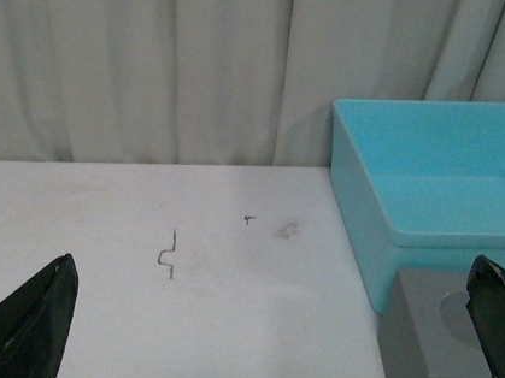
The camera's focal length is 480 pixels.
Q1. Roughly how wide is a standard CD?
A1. About 12 cm

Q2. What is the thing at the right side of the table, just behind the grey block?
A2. It's a light blue open-topped bin.

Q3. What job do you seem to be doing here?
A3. Unclear, perhaps putting the block in the bin

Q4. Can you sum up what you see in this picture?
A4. I see a white tabletop with a light blue bin and a grey block on the right, a couple of small dark marks or bits near the middle, a pale curtain behind, and my dark gripper fingers at the lower edges.

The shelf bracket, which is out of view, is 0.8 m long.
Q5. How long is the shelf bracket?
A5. 0.8 m

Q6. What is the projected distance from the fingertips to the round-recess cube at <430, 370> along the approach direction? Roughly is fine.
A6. 10 cm

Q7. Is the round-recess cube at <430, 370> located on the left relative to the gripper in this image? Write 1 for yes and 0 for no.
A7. 0

